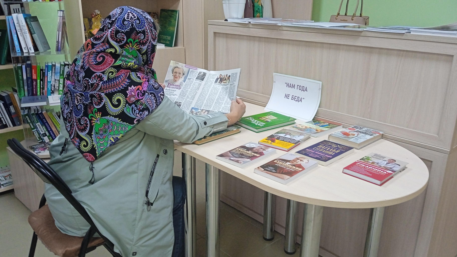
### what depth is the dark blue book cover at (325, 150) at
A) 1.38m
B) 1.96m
B)

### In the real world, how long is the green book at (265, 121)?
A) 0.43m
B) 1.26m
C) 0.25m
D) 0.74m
C)

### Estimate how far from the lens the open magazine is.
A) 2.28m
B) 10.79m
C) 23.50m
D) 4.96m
A)

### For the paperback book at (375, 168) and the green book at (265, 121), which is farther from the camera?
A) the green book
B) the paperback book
A)

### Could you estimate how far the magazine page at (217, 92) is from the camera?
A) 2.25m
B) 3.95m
A)

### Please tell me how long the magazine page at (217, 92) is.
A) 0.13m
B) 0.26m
B)

